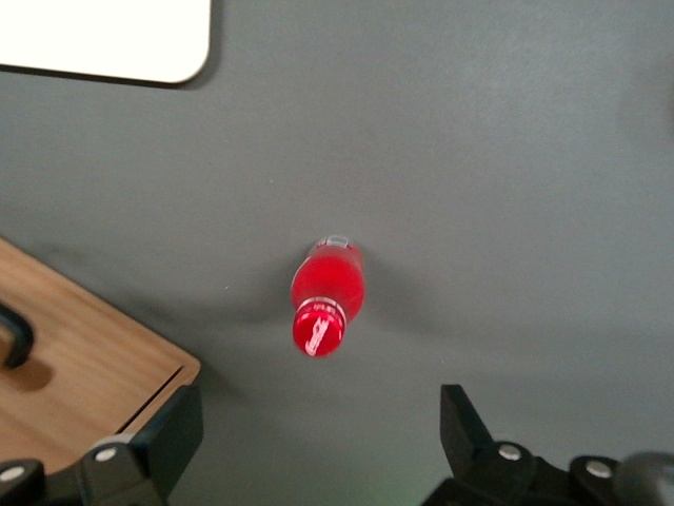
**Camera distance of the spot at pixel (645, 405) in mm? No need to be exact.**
421 mm

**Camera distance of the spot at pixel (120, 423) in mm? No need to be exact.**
283 mm

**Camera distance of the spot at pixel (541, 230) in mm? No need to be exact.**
385 mm

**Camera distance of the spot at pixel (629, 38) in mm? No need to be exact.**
353 mm

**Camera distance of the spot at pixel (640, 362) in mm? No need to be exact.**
412 mm

